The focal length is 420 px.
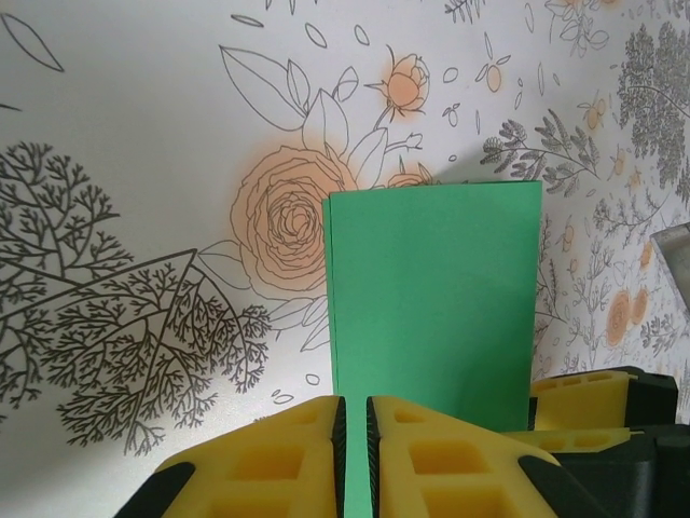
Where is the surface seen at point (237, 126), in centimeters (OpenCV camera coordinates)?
(-2.6, -3.1, 9.8)

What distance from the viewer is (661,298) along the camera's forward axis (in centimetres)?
33.7

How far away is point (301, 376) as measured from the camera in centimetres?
12.1

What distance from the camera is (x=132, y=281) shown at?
8.9 centimetres

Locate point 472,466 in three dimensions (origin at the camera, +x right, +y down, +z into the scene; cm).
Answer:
(2.0, 3.4, 6.8)

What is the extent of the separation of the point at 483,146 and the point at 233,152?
100mm

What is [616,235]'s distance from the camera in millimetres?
255

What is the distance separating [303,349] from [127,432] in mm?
47

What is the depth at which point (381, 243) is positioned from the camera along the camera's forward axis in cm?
13.0

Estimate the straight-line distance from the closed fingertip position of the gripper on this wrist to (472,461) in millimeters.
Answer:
31

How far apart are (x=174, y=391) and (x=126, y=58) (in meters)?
0.072

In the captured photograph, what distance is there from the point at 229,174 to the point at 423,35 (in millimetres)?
79

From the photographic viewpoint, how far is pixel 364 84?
11.9cm

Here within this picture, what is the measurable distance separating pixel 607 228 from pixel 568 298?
55 millimetres

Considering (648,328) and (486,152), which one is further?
(648,328)

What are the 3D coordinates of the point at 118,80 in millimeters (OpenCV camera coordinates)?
(-45, -35, 82)

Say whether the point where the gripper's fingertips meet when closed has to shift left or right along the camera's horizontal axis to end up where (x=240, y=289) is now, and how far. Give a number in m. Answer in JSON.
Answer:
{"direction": "left", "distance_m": 0.029}

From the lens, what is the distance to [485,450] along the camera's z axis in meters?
0.066

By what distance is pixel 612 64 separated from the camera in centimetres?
21.8

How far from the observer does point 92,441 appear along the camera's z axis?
3.49 inches

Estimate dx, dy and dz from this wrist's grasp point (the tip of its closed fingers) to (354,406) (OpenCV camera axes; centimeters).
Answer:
(0.0, 1.3, 4.1)

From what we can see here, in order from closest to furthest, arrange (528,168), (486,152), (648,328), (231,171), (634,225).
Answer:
(231,171) → (486,152) → (528,168) → (634,225) → (648,328)

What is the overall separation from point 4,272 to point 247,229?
4.8 centimetres

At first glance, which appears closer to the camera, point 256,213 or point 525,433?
point 256,213

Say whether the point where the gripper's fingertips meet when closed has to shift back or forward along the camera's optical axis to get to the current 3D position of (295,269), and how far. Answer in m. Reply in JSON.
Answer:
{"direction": "forward", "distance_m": 0.021}

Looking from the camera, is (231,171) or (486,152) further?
(486,152)

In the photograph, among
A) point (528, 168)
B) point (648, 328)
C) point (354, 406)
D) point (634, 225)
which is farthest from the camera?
point (648, 328)
